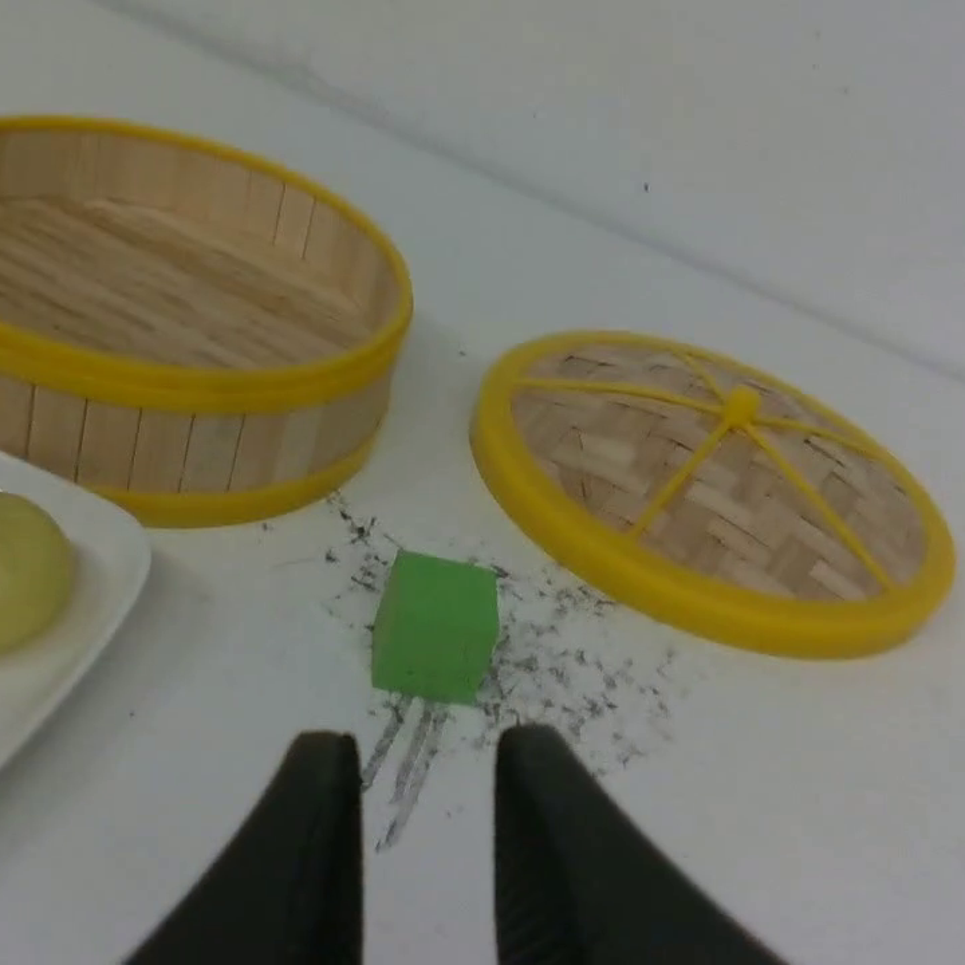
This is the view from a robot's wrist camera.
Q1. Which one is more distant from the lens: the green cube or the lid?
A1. The lid lies farther out.

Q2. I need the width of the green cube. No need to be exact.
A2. 4 cm wide.

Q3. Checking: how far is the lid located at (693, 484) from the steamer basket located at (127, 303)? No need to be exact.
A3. About 25 cm apart.

